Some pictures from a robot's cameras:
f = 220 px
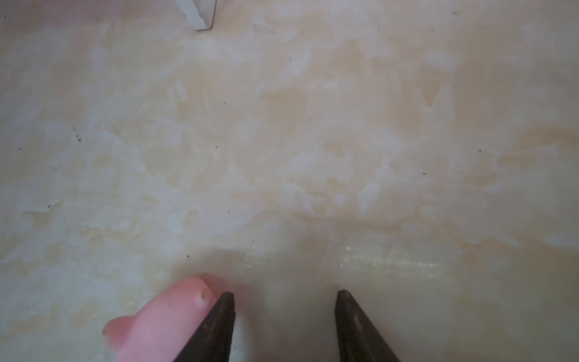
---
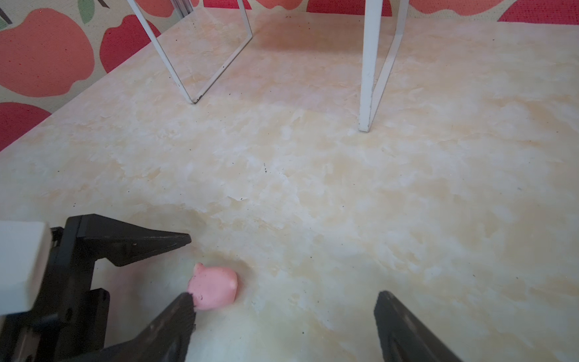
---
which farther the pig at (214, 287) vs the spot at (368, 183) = The spot at (368, 183).
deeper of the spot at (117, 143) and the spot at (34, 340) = The spot at (117, 143).
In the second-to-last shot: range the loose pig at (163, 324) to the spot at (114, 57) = 17.2 cm.
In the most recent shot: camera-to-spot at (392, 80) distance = 30.7 cm.
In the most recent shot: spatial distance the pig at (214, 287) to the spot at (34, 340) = 10.7 cm.
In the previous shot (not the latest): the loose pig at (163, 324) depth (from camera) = 8.8 cm.
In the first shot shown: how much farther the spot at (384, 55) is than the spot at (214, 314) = 4.9 cm.
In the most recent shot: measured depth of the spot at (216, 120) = 33.6 cm.
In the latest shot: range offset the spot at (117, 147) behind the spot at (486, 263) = 17.0 cm.
